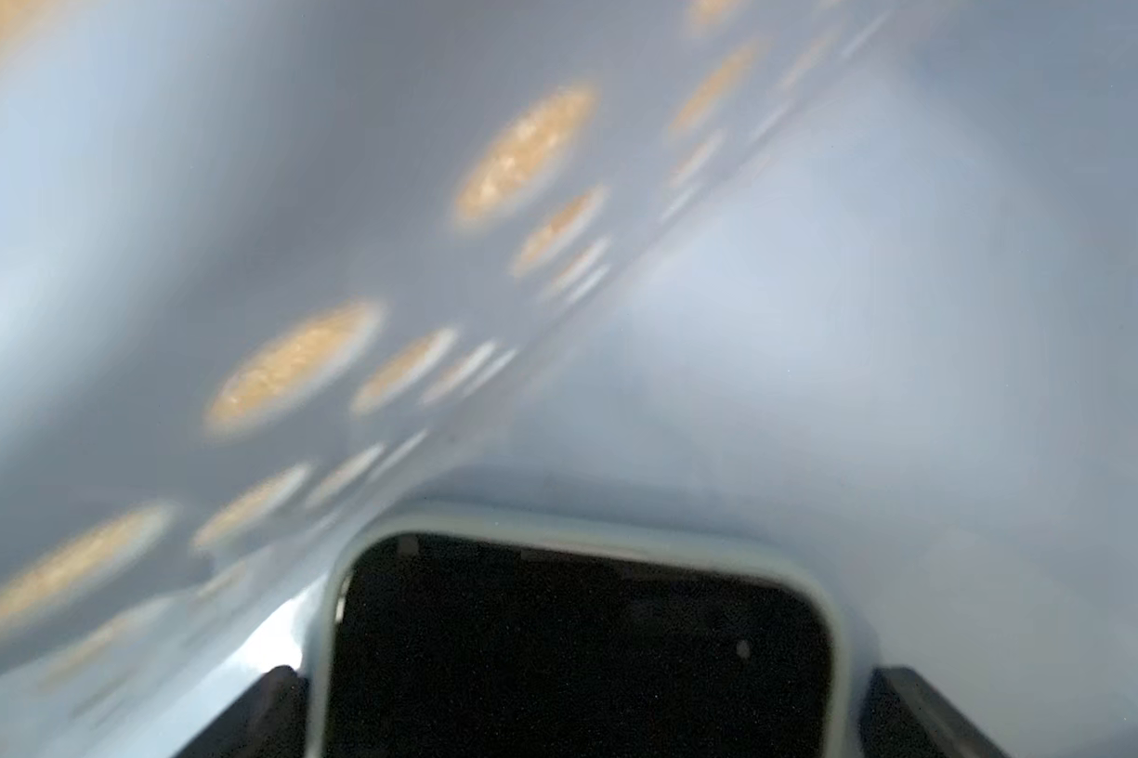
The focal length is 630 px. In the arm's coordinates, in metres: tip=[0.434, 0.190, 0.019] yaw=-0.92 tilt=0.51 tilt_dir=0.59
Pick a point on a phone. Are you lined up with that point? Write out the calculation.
Phone: pixel (575, 732)
Going straight down, the gripper lands at: (596, 710)
Gap right in the image ≈ -0.004 m
Gap up in the image ≈ 0.002 m
Image right, in the arm's axes = (cos(yaw), sin(yaw)) = (cos(-0.92), sin(-0.92)) = (0.606, -0.796)
Image up, in the arm's axes = (-sin(yaw), cos(yaw)) = (0.796, 0.606)
Move = gap right * image right + gap up * image up = -0.004 * (0.606, -0.796) + 0.002 * (0.796, 0.606) = (-0.001, 0.004) m
Goal = tip + move = (0.434, 0.190) + (-0.001, 0.004) = (0.433, 0.194) m
Length of the move = sqrt((-0.001)^2 + 0.004^2) = 0.004 m
Lined up (within 0.02 m)? 0.004 < 0.02, so yes
